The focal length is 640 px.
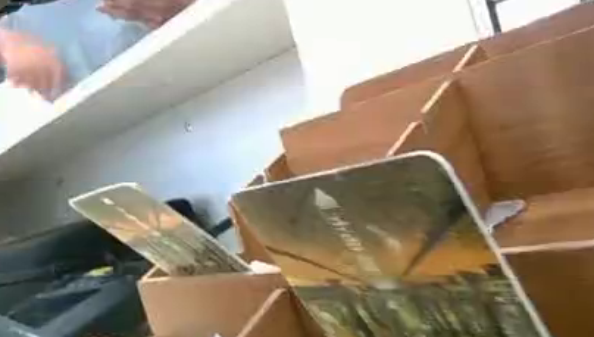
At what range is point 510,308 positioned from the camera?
0.087m

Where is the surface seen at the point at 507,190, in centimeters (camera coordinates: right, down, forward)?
(7.8, 0.8, 22.9)

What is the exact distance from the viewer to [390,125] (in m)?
0.254

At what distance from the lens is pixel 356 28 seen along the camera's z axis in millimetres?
438

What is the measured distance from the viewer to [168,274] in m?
0.235

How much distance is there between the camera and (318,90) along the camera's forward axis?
409 millimetres

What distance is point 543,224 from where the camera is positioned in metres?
0.204

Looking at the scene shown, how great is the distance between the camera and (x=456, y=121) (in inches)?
8.92

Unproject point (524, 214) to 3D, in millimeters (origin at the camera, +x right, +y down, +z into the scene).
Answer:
(79, 16, 216)

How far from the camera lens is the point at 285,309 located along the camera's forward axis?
16.8cm

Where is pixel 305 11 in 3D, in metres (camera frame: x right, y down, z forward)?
(0.006, -0.103, 0.410)

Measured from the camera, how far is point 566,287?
0.360 feet
